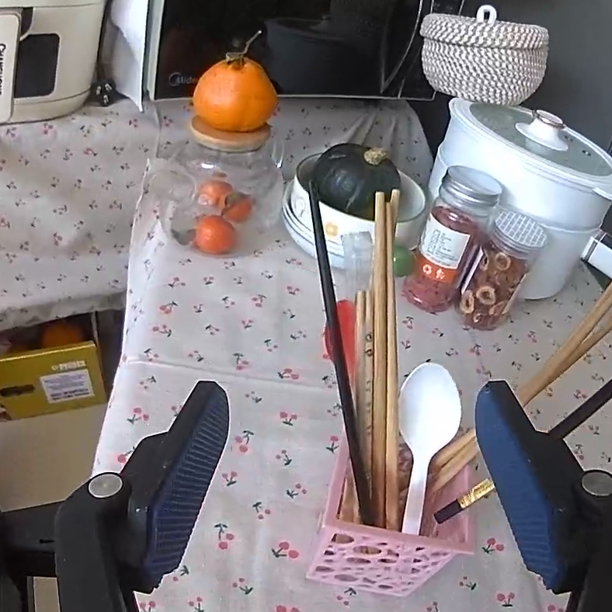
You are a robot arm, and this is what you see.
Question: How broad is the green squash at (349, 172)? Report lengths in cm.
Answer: ~8.9 centimeters.

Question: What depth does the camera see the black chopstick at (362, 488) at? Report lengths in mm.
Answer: ~245 millimeters.

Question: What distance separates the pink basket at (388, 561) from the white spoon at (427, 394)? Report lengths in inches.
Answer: ~3.9 inches.

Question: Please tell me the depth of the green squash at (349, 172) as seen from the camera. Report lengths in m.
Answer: ~0.504 meters.

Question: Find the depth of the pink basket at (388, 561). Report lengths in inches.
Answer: ~9.0 inches.

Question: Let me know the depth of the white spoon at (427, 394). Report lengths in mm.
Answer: ~253 millimeters.

